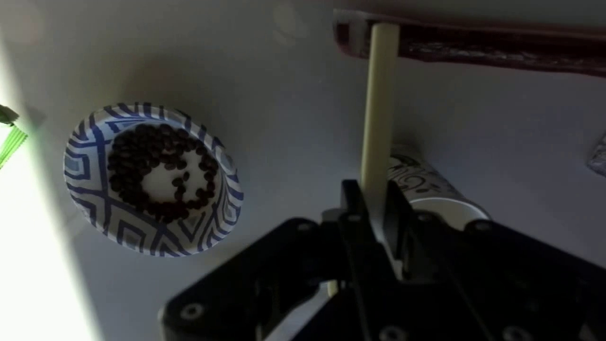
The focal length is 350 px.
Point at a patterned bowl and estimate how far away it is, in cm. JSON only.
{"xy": [90, 156], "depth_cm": 28.6}
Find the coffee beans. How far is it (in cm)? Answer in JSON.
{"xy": [138, 161], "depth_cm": 31.0}
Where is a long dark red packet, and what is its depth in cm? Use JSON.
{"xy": [473, 45], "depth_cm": 25.3}
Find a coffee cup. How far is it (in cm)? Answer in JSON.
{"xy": [419, 177], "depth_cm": 22.0}
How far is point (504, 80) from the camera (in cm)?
27.5
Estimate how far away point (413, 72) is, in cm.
27.5
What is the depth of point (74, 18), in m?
0.27
